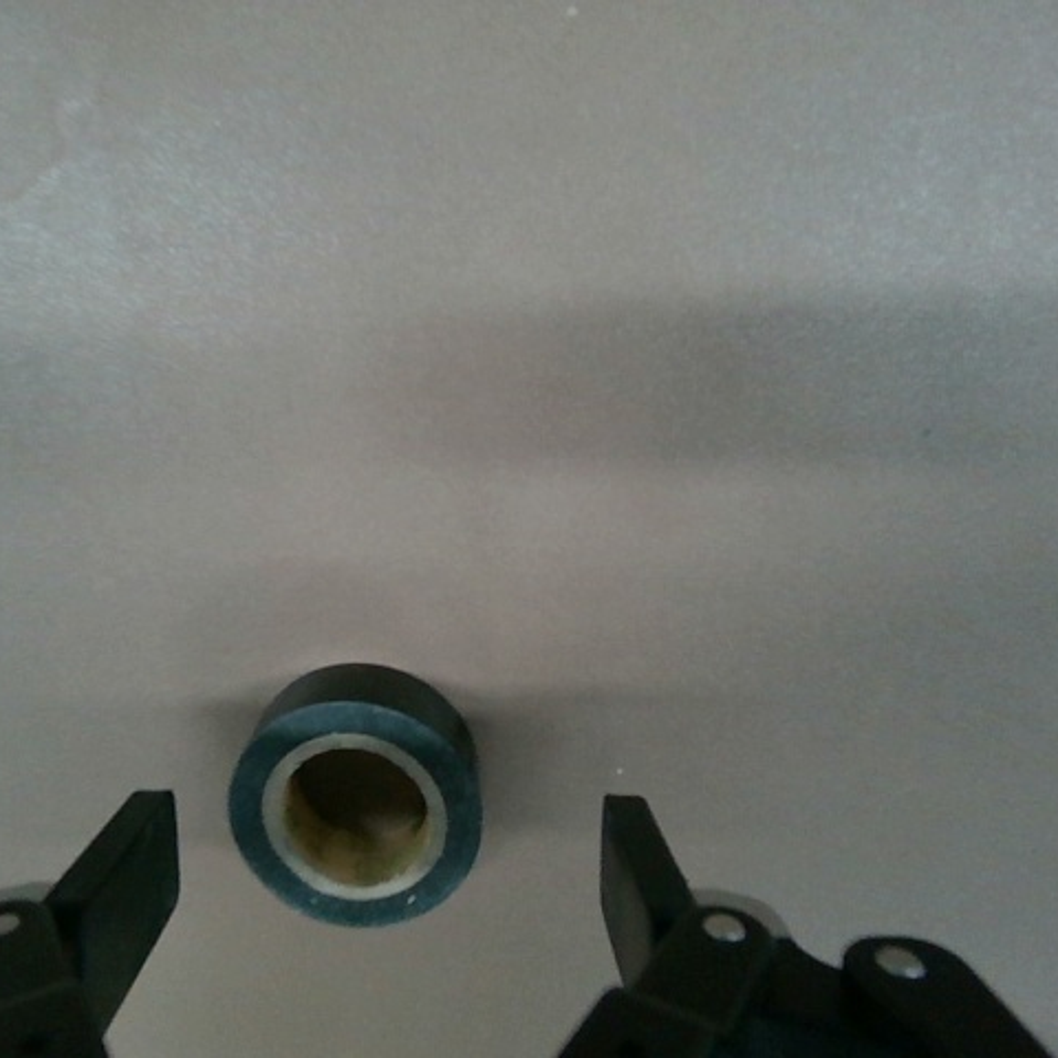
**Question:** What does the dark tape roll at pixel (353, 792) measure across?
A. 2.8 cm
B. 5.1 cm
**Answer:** B. 5.1 cm

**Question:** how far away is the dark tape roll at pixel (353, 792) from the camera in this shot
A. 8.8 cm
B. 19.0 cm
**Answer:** B. 19.0 cm

